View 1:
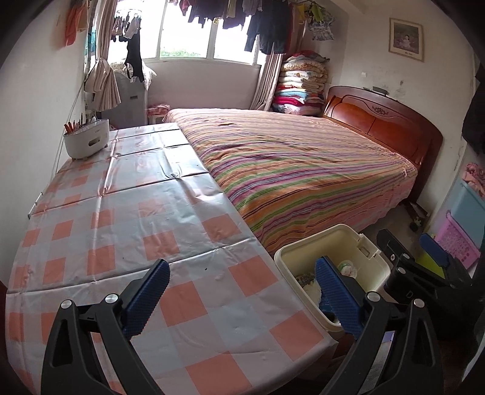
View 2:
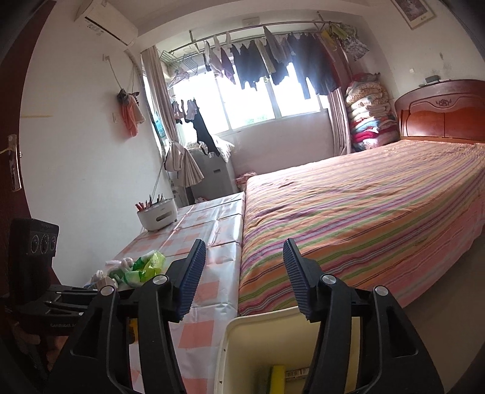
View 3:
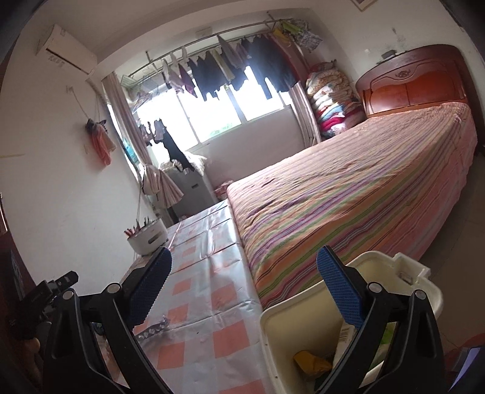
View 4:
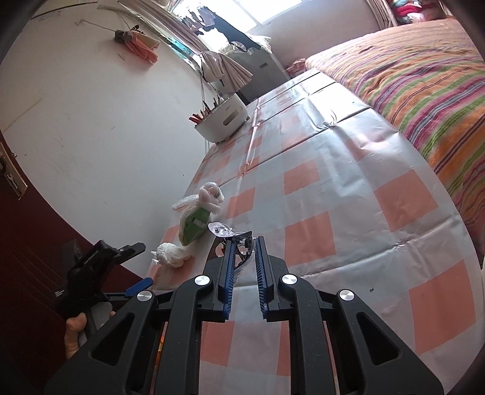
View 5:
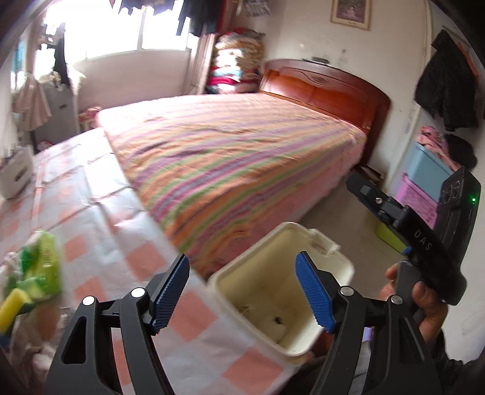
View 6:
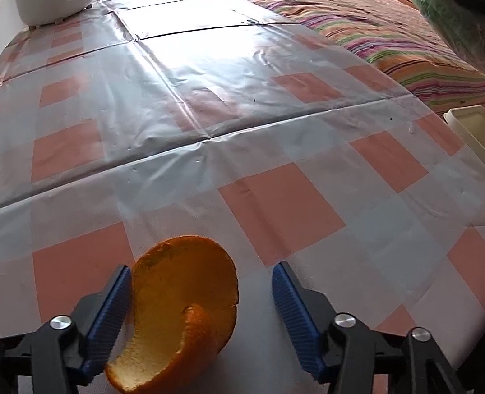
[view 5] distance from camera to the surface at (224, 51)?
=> 196.3 cm
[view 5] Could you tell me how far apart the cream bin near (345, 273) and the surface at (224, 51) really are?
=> 288.2 cm
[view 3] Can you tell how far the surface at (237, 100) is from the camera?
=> 270.6 cm
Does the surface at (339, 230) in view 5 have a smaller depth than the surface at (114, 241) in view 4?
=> nope
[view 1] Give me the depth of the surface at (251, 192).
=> 44.8 cm
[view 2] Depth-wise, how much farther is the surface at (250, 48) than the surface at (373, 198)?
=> 135.6 cm
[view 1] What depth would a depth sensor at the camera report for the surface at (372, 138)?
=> 164.4 cm
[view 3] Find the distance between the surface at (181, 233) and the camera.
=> 88.3 cm
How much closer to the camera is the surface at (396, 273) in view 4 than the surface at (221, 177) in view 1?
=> 41.3 cm
